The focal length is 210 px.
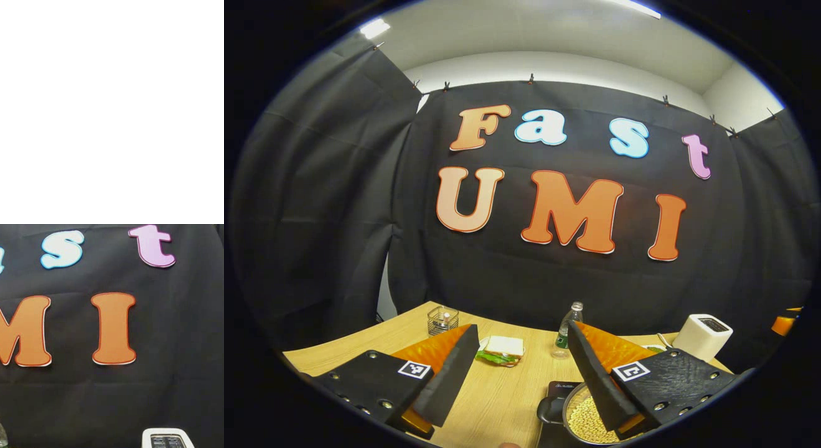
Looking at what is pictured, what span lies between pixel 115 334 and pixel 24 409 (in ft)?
1.578

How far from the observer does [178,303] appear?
2.534 feet

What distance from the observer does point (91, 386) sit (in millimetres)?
728

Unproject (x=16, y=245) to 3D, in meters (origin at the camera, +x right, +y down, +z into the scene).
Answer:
(-0.418, -0.497, 0.809)

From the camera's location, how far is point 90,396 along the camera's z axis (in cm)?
72.2

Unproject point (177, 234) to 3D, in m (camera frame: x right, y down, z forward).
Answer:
(0.307, -0.552, 0.827)

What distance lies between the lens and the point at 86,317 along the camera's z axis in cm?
76.3

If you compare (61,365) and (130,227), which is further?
(130,227)

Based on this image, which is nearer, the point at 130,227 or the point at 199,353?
the point at 199,353

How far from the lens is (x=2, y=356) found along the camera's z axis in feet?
2.419

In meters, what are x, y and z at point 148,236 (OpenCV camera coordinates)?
(0.165, -0.511, 0.817)

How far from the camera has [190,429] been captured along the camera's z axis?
27.49 inches

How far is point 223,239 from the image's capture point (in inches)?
32.32

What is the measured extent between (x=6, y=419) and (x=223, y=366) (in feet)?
2.975

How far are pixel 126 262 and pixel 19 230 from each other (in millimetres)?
557

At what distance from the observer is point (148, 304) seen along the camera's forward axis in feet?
2.533

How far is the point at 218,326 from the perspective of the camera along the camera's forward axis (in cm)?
75.5

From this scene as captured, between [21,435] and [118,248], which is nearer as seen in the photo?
[21,435]

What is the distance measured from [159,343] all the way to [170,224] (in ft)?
2.168

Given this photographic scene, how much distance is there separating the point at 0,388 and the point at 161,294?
2.484ft

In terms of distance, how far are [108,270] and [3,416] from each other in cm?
78.6
